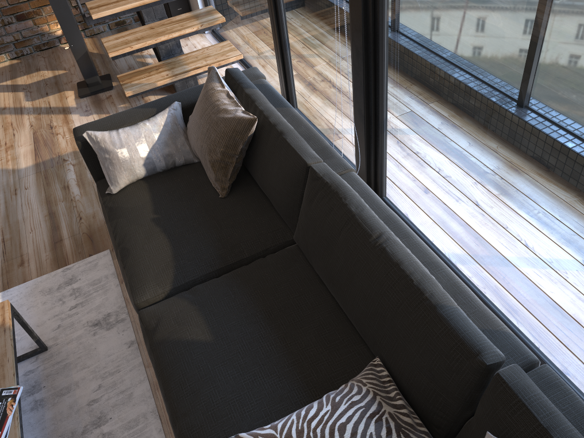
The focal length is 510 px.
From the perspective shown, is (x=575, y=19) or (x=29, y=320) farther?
(x=29, y=320)

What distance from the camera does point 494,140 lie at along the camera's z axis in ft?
5.57

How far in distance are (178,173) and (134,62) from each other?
2259 mm

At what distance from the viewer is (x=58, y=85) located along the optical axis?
4.15 metres

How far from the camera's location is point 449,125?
1890 millimetres

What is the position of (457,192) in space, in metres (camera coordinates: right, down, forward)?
(0.65, -0.11, 2.01)

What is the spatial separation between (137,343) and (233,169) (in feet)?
2.86

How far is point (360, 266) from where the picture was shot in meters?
1.61

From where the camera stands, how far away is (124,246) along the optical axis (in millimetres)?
2166

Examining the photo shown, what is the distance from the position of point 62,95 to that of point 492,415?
3.90 metres

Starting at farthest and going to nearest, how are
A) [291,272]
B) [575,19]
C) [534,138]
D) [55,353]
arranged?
[55,353] → [291,272] → [534,138] → [575,19]

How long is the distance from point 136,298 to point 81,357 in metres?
0.50

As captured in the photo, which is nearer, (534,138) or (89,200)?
(534,138)

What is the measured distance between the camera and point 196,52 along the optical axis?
151 inches

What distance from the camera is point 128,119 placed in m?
2.48

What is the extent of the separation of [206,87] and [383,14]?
86 cm

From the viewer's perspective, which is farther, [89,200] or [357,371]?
[89,200]

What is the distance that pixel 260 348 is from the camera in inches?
66.8

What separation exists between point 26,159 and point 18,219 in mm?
636

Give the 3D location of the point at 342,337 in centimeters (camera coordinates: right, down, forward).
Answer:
(17, 40, 170)

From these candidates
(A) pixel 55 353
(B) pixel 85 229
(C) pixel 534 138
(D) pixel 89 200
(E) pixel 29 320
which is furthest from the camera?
(D) pixel 89 200

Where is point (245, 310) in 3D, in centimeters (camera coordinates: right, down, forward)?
(-17, 33, 182)

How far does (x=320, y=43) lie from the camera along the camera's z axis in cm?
265
